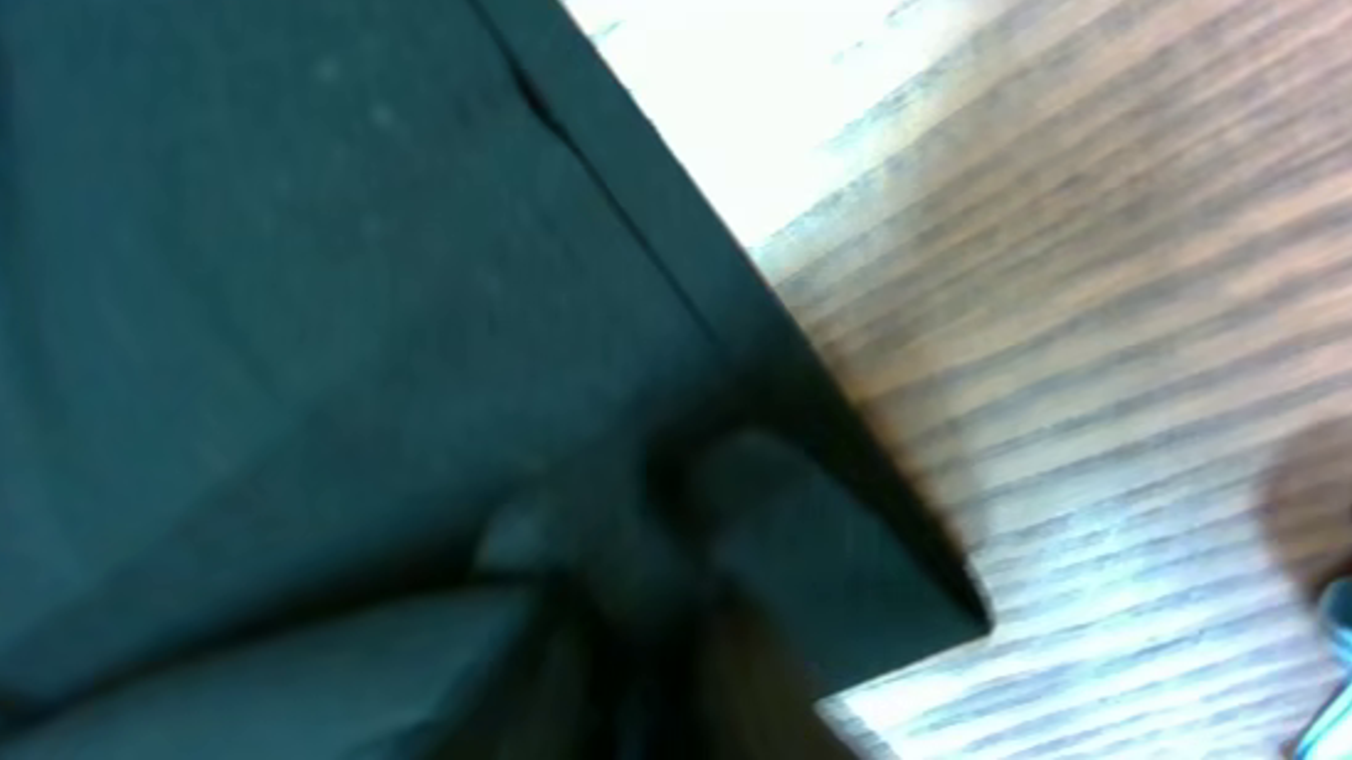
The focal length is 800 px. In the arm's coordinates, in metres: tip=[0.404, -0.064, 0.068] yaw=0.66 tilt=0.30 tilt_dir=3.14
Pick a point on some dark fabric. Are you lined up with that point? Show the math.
Dark fabric: pixel (309, 282)
Where the gripper would land: (727, 398)
Offset right in the picture ≈ -0.099 m
Offset up in the picture ≈ 0.017 m
Picture right, in the arm's axes = (cos(yaw), sin(yaw)) = (cos(0.66), sin(0.66)) = (0.790, 0.613)
Picture up, in the arm's axes = (-sin(yaw), cos(yaw)) = (-0.613, 0.790)
Move = offset right × picture right + offset up × picture up = -0.099 × (0.790, 0.613) + 0.017 × (-0.613, 0.790) = (-0.089, -0.047) m
New position = tip + move = (0.404, -0.064) + (-0.089, -0.047) = (0.315, -0.111) m
Distance to move = √((-0.089)² + (-0.047)²) = 0.101 m
Lined up (within 0.02 m)? 0.101 ≥ 0.02, so no
